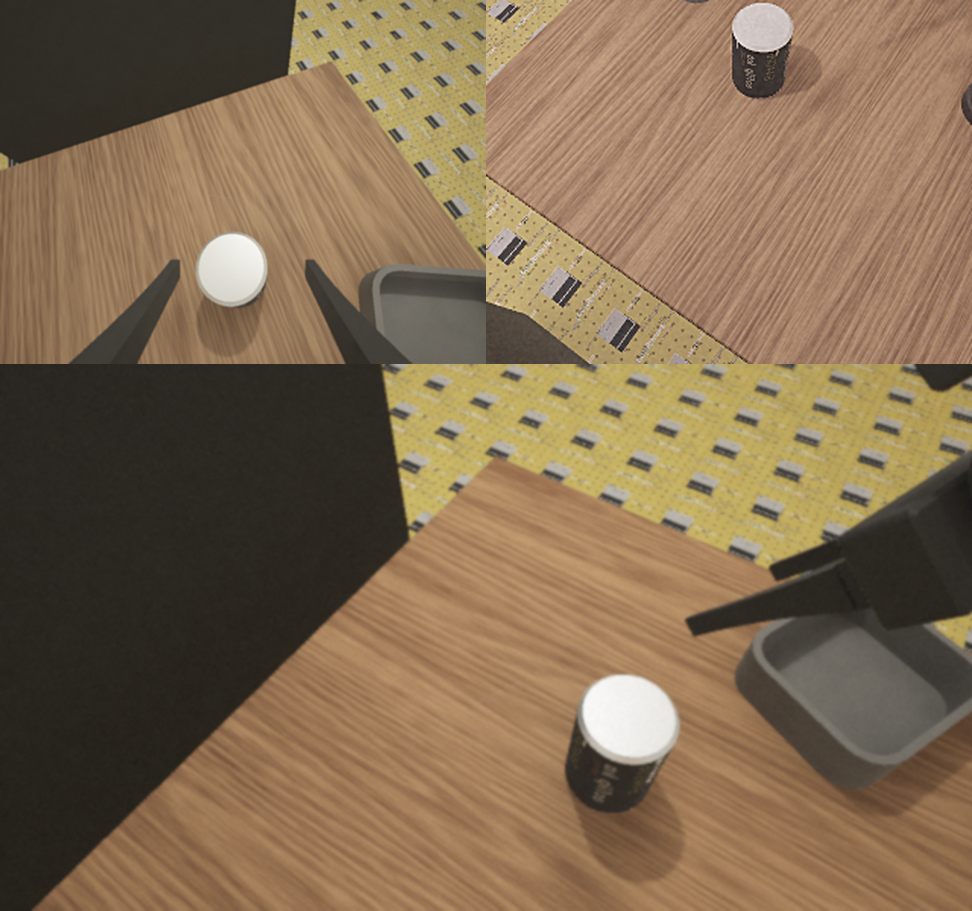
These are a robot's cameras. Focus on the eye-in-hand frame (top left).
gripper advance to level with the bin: 18.8 cm
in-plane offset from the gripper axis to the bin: right by 23.1 cm / down by 13.9 cm
